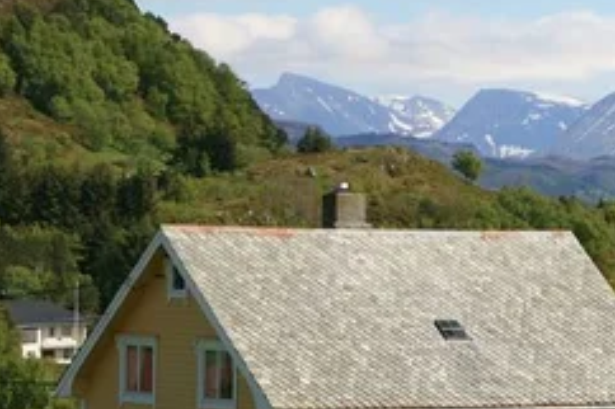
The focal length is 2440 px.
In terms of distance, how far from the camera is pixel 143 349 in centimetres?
4256

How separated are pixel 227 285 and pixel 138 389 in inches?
123

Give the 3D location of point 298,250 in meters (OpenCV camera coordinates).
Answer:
(-0.15, 0.80, 42.57)

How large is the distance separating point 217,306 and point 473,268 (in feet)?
19.5

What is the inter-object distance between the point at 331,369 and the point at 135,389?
4.66 meters

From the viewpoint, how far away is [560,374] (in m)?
41.5

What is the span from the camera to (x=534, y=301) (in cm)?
4355

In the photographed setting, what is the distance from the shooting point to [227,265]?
4129cm

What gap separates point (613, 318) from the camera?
143 ft

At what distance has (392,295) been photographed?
138 feet

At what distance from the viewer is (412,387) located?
39.7m

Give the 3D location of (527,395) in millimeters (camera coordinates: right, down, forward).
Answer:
(3676, 3193, 40640)

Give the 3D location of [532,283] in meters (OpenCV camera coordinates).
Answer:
(4.09, 1.43, 44.18)

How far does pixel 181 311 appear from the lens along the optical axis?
1635 inches

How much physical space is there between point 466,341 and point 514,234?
4.49 metres

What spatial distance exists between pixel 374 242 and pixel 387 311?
7.94 ft

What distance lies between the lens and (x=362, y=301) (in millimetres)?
41727

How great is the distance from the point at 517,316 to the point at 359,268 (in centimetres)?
291
